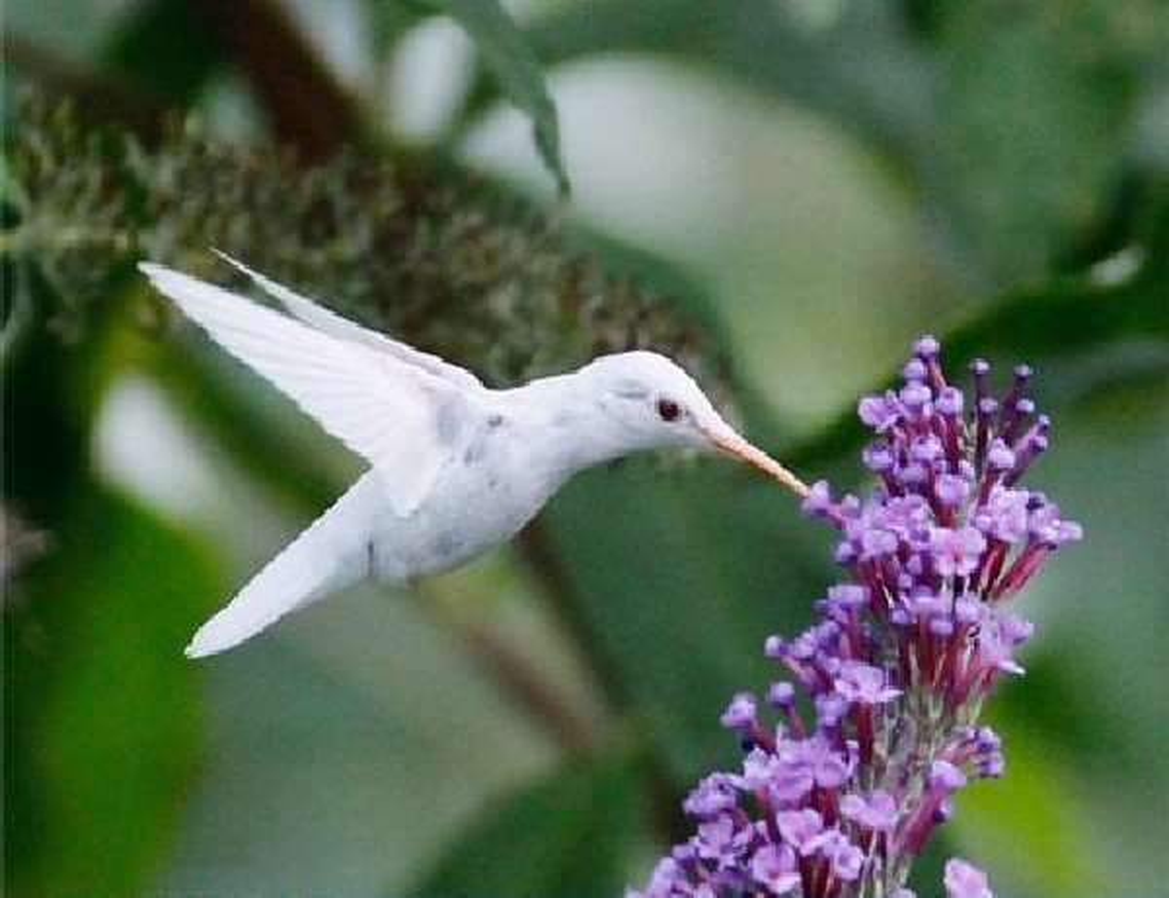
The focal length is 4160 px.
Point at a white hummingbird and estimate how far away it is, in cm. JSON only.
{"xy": [431, 441], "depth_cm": 58.0}
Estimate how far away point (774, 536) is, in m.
0.755
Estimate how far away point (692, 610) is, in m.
0.744
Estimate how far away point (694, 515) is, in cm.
75.7
